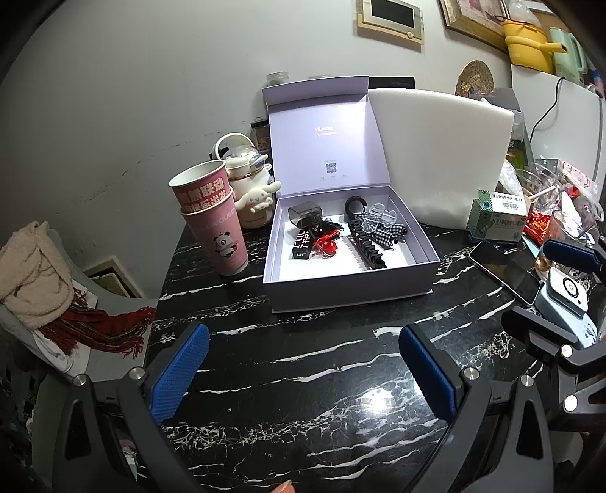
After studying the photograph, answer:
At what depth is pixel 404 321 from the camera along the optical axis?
10.45 inches

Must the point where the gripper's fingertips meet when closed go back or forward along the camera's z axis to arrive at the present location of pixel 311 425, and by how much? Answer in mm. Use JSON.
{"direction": "forward", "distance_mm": 60}

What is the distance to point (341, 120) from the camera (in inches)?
16.52

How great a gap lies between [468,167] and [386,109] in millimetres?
195

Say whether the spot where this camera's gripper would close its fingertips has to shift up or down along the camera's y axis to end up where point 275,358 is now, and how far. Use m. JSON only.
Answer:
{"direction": "down", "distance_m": 0.087}

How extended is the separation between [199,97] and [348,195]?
49.3cm

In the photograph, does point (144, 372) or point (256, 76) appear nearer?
point (144, 372)

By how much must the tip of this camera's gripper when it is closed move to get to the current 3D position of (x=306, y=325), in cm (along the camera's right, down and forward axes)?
(0.6, 5.3, 15.8)

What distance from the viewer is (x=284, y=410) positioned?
20.7 cm

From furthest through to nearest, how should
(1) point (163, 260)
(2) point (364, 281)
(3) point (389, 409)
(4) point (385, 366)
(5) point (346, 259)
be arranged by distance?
(1) point (163, 260), (5) point (346, 259), (2) point (364, 281), (4) point (385, 366), (3) point (389, 409)

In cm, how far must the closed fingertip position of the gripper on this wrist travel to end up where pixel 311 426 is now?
15.0

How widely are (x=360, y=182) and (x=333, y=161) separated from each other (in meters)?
0.07

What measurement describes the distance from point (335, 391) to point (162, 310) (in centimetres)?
31.0

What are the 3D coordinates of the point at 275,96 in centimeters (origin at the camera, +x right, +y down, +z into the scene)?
(-5.7, -34.1, 40.9)

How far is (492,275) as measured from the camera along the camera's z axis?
0.27 metres

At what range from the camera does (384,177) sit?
416mm

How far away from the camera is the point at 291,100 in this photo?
0.43 meters

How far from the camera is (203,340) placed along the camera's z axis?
0.334ft

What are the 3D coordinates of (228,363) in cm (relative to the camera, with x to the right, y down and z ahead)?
(-9.3, 13.3, 26.0)

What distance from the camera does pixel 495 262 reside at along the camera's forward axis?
288 millimetres

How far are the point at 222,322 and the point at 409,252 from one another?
30.9 centimetres

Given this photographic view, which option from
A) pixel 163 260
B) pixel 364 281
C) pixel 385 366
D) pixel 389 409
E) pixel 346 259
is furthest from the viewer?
pixel 163 260

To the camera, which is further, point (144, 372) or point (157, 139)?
point (157, 139)

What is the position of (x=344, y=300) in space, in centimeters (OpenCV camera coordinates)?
(5.5, 5.6, 29.2)

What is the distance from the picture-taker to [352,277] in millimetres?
266

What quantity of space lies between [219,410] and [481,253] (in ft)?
1.47

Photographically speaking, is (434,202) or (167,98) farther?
(167,98)
